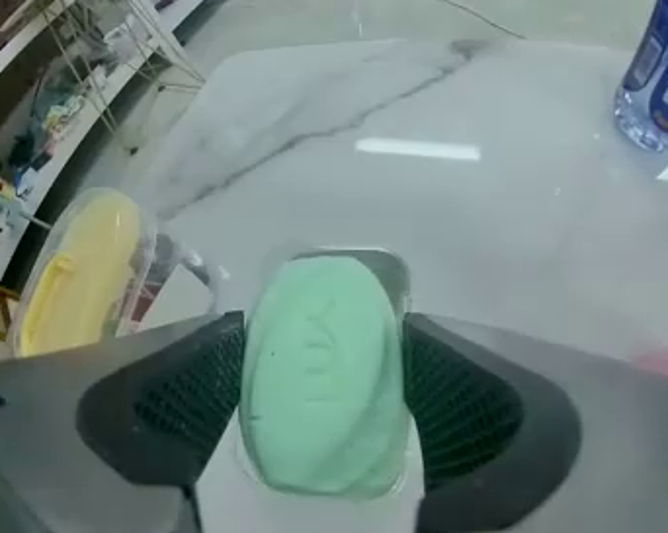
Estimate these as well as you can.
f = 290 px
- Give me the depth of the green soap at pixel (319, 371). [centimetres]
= 8.5
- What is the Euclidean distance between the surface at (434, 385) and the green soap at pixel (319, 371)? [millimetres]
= 33
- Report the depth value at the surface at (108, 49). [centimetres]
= 91.9
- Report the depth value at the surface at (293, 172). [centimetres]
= 22.0
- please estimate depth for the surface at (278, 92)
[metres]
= 0.256
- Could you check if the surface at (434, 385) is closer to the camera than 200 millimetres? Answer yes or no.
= Yes.
